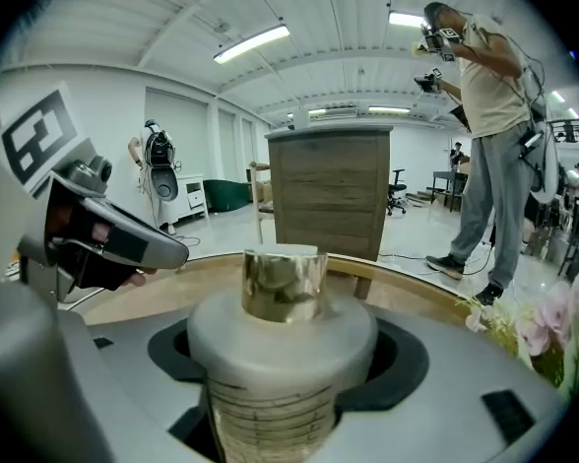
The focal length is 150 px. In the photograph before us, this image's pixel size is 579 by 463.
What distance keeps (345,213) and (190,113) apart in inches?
147.37

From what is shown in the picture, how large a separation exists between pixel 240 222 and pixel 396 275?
2095 millimetres

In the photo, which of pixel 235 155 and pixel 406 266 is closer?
pixel 406 266

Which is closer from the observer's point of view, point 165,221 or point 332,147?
point 332,147

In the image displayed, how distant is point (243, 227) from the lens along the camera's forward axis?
6.096 ft

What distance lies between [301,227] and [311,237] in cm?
6.4

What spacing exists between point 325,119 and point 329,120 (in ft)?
0.433

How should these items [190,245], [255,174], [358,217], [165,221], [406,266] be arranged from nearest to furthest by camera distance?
[358,217] → [255,174] → [406,266] → [190,245] → [165,221]

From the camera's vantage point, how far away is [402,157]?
152.48 inches

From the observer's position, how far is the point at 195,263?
0.770 ft

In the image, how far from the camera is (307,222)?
619mm

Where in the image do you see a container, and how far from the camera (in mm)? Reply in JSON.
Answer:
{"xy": [281, 303], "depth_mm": 63}

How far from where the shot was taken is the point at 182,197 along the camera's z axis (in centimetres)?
193.1

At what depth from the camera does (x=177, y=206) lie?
186.8 centimetres

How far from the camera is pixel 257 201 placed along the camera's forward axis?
0.790 metres

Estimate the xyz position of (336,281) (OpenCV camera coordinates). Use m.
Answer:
(0.072, 0.076, 0.216)

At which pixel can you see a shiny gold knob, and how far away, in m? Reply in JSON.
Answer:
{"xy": [285, 283], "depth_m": 0.062}

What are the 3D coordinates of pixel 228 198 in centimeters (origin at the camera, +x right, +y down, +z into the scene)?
(-120.2, -65.6, 277.7)

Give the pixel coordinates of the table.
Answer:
[171,287]

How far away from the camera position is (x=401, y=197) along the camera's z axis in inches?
115.97
